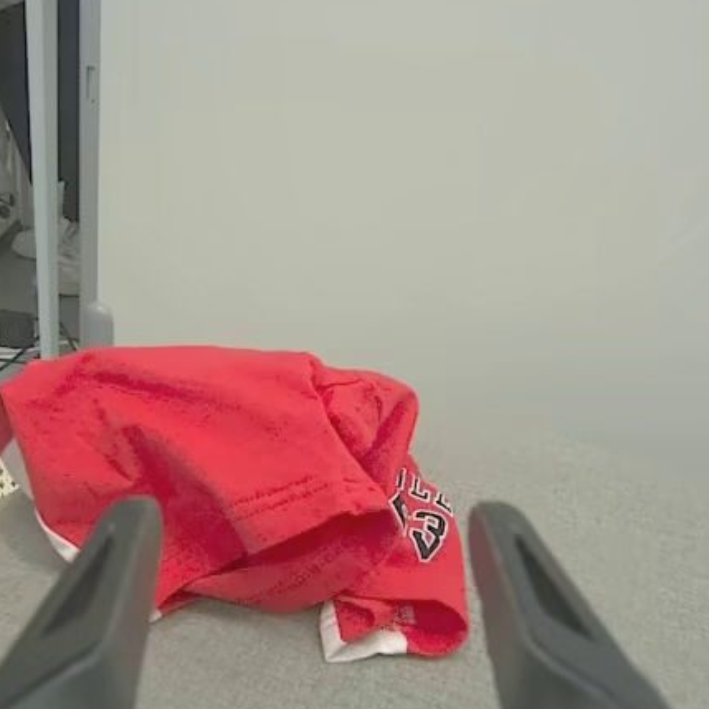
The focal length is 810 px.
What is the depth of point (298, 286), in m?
0.90
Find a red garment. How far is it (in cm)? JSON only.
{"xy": [255, 438], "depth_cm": 30.2}
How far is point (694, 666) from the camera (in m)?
0.32
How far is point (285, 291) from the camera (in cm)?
91.2
